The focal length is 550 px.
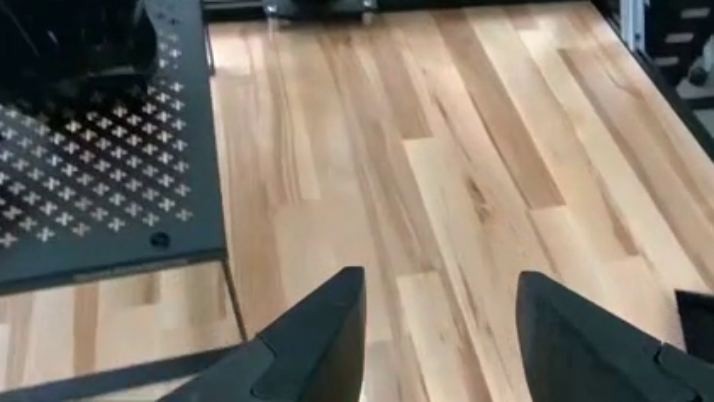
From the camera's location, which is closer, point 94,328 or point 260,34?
point 94,328

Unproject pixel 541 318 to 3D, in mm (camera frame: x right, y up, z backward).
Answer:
(31, -20, -90)

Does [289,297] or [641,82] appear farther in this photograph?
[641,82]

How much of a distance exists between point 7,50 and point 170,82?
0.274 ft

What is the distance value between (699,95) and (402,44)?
1768 mm

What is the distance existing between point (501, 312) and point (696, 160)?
0.291 meters

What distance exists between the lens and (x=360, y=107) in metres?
0.557

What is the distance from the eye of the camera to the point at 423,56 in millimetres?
612

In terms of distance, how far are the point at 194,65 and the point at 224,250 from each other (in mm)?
138

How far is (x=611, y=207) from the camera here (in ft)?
1.625

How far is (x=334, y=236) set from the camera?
1.522 ft

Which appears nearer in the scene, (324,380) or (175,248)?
(324,380)

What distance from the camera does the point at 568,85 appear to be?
0.596 metres

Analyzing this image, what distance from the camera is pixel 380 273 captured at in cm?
44.4

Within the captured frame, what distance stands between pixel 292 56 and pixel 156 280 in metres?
0.285

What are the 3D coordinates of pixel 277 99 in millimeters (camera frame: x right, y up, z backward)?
(-78, 102, -557)

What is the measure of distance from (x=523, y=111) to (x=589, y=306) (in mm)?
513

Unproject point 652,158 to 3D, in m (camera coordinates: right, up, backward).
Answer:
(0.301, 0.043, -0.536)

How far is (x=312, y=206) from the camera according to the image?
1.578ft

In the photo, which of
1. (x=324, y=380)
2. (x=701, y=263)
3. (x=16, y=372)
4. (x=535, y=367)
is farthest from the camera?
(x=701, y=263)

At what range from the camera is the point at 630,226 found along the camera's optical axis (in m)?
0.484

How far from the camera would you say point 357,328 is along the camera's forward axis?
0.290 feet

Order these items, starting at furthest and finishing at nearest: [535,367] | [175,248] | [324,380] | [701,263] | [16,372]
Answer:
[701,263] > [16,372] > [175,248] > [535,367] > [324,380]
